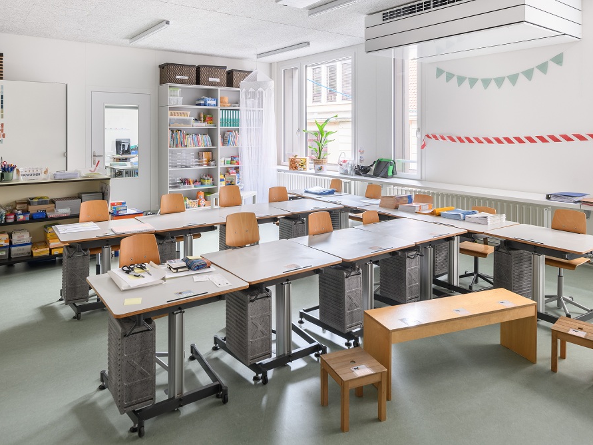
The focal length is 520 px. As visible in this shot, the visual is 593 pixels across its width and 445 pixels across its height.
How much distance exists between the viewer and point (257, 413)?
319 centimetres

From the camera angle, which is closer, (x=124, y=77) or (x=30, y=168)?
(x=30, y=168)

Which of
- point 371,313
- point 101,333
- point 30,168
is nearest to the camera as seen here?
point 371,313

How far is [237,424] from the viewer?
3.06 metres

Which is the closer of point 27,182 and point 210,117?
point 27,182

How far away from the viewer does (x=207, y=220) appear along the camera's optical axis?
221 inches

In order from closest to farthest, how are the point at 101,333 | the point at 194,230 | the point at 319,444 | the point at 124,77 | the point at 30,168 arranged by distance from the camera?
1. the point at 319,444
2. the point at 101,333
3. the point at 194,230
4. the point at 30,168
5. the point at 124,77

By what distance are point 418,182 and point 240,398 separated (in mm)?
5509

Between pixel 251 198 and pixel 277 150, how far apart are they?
1.98m

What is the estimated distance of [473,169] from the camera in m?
7.47

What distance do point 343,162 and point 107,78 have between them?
4.36m

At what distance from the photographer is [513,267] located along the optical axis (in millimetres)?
4790

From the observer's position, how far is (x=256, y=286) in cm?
357

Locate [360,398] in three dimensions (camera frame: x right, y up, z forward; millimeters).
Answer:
(415, -1138, 3347)

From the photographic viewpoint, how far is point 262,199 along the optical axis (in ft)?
32.9

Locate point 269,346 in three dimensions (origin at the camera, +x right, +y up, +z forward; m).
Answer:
(-0.19, -0.88, 3.69)

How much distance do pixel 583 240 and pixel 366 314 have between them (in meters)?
2.35

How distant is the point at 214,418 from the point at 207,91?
7701 millimetres

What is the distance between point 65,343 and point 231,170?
20.3 ft

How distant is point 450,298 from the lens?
392 cm

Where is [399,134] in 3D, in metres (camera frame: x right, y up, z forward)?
(1.71, 1.45, 8.56)

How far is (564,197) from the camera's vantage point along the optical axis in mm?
5981
